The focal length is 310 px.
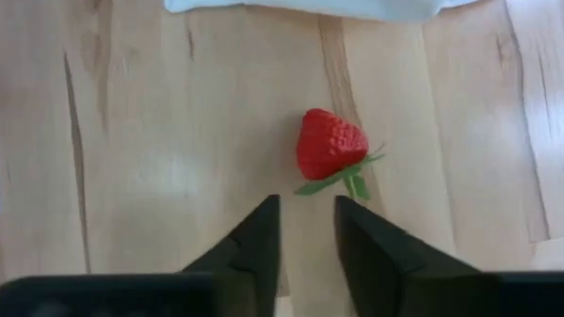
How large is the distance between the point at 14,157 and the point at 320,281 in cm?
14.7

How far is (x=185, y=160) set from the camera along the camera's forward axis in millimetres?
141

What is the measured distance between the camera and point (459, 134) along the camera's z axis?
0.157 metres

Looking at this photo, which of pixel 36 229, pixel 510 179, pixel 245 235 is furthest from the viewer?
pixel 510 179

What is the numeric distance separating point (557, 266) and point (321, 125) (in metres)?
0.153

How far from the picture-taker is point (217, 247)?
68 millimetres

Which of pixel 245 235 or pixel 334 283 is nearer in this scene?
pixel 245 235

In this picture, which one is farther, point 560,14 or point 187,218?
point 560,14

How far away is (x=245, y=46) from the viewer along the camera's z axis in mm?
145

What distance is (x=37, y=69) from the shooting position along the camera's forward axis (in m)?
0.134

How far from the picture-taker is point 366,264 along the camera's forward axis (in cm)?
7.7

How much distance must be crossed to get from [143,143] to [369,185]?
0.108m

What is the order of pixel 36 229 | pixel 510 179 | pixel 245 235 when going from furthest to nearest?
pixel 510 179 → pixel 36 229 → pixel 245 235

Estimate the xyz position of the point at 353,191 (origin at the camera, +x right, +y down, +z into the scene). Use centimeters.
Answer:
(3.5, 1.6, 15.0)

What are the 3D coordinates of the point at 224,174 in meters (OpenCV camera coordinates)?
(-0.027, 0.007, 0.143)

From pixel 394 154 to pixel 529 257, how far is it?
0.306ft

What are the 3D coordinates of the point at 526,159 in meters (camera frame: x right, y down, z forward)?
(0.131, 0.001, 0.161)

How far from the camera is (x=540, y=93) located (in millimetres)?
164

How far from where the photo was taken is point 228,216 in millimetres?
143

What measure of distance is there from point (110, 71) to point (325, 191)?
0.370 feet

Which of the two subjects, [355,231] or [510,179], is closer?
[355,231]

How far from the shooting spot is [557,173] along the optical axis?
0.536 ft

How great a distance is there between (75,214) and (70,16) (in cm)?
8.9
